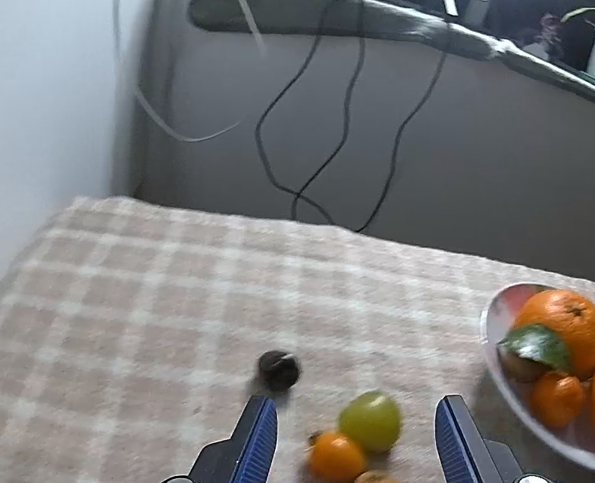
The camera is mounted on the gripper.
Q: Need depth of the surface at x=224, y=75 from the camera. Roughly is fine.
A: As far as I can tell, the surface at x=224, y=75 is 22 in from the camera.
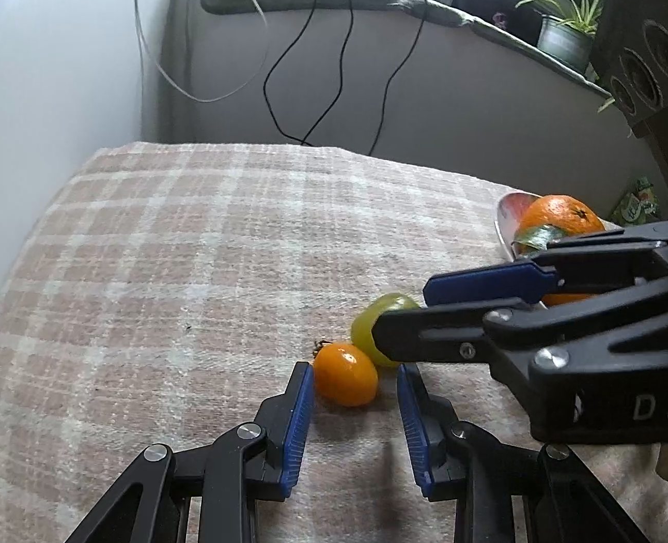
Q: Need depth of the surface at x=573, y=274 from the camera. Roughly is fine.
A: As far as I can tell, the surface at x=573, y=274 is 4 in from the camera.
